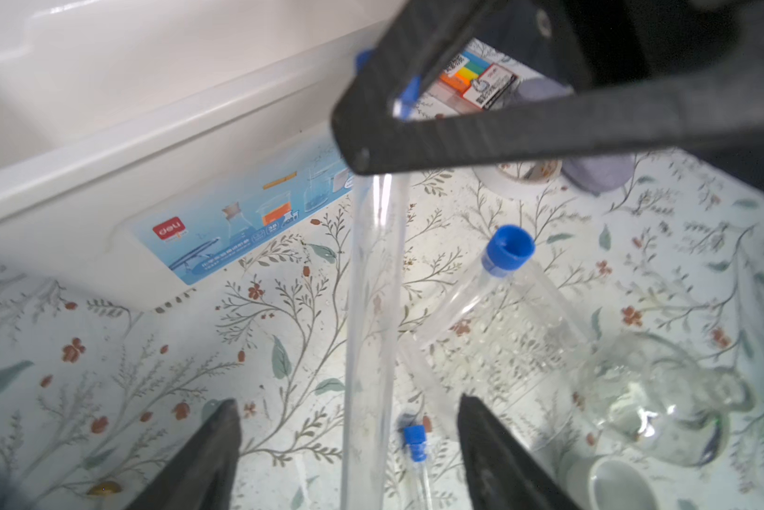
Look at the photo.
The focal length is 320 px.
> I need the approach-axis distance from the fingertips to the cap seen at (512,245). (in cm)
approximately 5 centimetres
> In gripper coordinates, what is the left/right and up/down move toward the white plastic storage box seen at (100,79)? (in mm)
224 millimetres to the left, 78 millimetres up
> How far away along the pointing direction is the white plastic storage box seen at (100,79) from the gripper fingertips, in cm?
approximately 26 centimetres
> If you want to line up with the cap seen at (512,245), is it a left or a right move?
right
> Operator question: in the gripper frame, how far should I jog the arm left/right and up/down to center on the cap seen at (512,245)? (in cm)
7 centimetres to the right, 3 centimetres up
